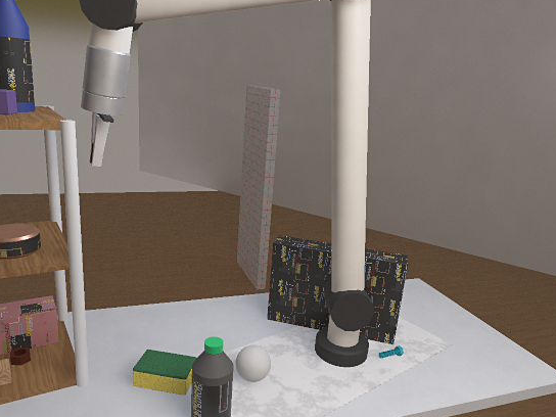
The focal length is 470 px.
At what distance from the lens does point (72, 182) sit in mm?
711

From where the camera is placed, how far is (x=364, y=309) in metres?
0.906

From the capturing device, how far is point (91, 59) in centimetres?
75.3

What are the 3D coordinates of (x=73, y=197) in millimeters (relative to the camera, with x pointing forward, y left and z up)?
(718, 319, 16)

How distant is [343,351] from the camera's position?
928mm

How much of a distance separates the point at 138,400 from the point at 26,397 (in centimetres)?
18.8

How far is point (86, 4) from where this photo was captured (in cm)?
71.3

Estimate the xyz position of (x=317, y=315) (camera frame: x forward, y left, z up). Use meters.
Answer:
(1.057, -0.090, -0.244)

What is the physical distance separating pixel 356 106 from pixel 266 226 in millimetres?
2182

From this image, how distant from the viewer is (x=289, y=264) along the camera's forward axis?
1.042 meters

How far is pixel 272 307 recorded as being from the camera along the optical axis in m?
1.080

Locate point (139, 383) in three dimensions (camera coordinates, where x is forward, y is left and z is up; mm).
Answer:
(817, 247, -314)

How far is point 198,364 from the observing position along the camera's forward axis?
0.721m

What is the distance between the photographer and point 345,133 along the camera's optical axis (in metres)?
0.824
